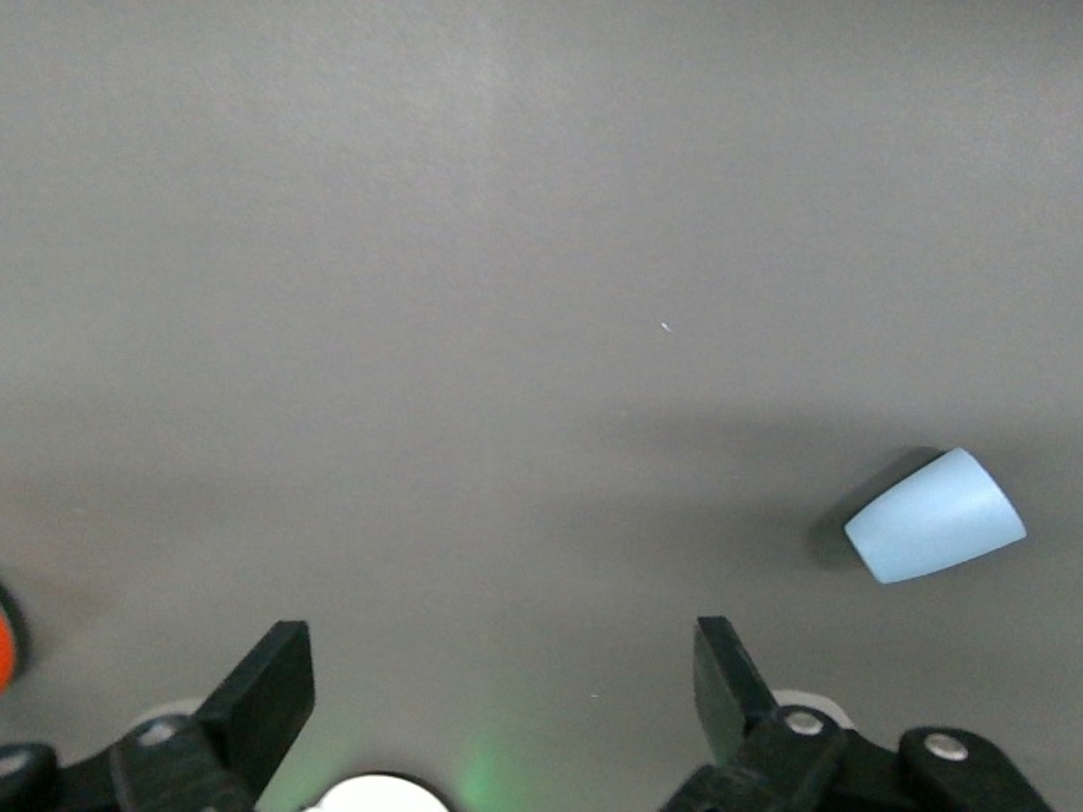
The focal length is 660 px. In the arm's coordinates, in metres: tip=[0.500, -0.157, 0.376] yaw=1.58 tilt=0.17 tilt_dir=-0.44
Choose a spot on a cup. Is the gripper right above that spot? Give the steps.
Cup: at (936, 516)
Where the gripper would land: (567, 380)
Offset right in the image ≈ 0.278 m
Offset up in the image ≈ -0.096 m
Image right, in the arm's axes = (cos(yaw), sin(yaw)) = (cos(1.58), sin(1.58)) = (-0.009, 1.000)
Image up, in the arm's axes = (-sin(yaw), cos(yaw)) = (-1.000, -0.009)
Move = offset right × image right + offset up × image up = 0.278 × (-0.009, 1.000) + (-0.096) × (-1.000, -0.009) = (0.093, 0.279) m
Goal = tip + move = (0.500, -0.157) + (0.093, 0.279) = (0.593, 0.122) m
Distance to move = √(0.093² + 0.279²) = 0.294 m
Lined up (within 0.02 m)? 0.294 ≥ 0.02, so no
